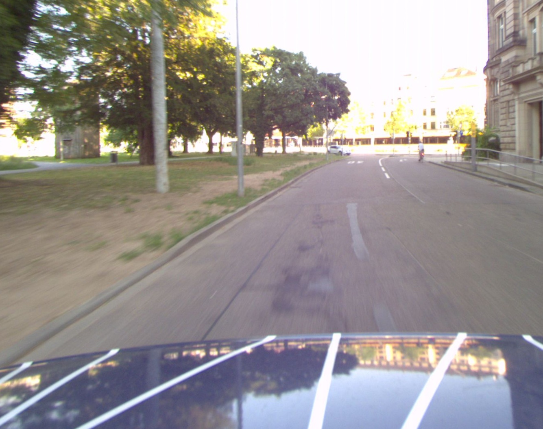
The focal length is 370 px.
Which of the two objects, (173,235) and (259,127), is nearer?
(173,235)

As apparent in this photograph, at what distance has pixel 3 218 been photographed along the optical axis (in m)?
8.41

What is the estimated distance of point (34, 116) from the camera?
12.4 metres

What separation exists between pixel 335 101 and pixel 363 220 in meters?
25.9

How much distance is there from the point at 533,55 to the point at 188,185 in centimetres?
1847

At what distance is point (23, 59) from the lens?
38.4 ft

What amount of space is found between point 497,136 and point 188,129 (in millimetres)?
19412

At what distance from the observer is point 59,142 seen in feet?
149

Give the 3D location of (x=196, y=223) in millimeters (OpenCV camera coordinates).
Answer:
(-1376, 103, 7780)

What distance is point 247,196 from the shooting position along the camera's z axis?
11.8 metres

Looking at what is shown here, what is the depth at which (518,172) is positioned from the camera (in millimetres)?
14385

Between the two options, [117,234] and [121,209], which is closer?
[117,234]

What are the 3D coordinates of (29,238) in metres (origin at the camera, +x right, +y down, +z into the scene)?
(-3.90, 0.30, 7.15)

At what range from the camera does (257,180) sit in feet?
54.8

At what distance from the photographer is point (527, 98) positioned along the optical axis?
52.7ft

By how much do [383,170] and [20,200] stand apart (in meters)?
16.8

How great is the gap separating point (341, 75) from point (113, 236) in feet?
102

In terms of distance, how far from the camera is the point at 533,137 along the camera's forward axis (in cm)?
1663

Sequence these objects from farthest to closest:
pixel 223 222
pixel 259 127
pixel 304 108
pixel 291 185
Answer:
pixel 259 127, pixel 304 108, pixel 291 185, pixel 223 222

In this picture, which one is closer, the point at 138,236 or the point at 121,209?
the point at 138,236

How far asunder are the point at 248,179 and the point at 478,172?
36.1 feet

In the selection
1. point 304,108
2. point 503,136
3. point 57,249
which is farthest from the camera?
point 304,108

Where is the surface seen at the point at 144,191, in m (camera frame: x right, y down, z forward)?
(-3.74, -0.80, 12.32)
